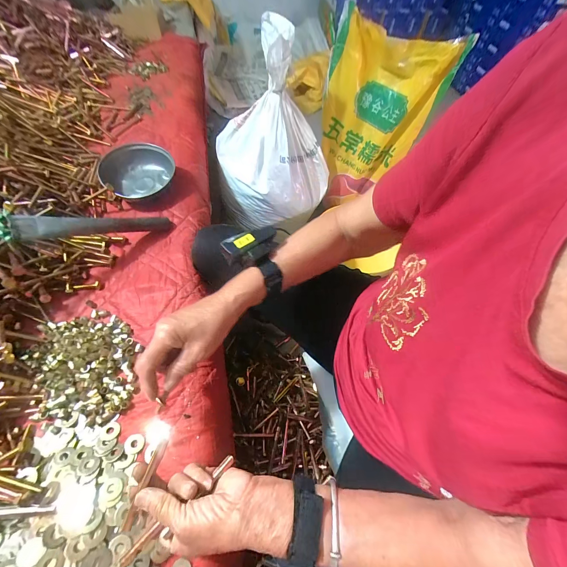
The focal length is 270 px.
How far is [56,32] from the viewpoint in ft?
2.661

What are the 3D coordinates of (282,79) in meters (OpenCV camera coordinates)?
(-0.002, -0.461, 0.618)

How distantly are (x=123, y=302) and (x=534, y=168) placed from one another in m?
0.505

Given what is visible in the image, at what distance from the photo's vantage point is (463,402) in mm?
220

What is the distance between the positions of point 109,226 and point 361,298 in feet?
1.380

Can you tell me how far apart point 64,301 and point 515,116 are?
0.579 metres

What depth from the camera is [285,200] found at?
2.510 ft

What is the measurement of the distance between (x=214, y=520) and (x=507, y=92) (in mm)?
407

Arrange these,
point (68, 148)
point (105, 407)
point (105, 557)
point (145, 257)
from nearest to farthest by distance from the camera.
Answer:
point (105, 557) → point (105, 407) → point (145, 257) → point (68, 148)

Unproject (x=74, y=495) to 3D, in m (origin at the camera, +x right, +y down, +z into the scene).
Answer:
(-0.224, 0.227, 0.289)

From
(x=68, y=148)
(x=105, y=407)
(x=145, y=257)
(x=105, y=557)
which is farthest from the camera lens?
(x=68, y=148)

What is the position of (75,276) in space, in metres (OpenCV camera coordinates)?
(-0.345, -0.011, 0.451)

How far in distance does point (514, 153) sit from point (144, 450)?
1.533ft

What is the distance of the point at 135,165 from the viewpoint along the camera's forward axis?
577 mm

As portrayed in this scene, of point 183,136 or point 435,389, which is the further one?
point 183,136

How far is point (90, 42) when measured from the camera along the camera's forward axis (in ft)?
2.855

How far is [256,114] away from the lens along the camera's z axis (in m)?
0.691

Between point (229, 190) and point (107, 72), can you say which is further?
point (107, 72)

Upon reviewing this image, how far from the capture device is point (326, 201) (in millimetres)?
911

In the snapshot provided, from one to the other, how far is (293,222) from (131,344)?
584mm

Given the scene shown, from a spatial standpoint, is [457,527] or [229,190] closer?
[457,527]

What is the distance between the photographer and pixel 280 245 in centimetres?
36.6

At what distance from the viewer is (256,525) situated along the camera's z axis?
0.246 metres
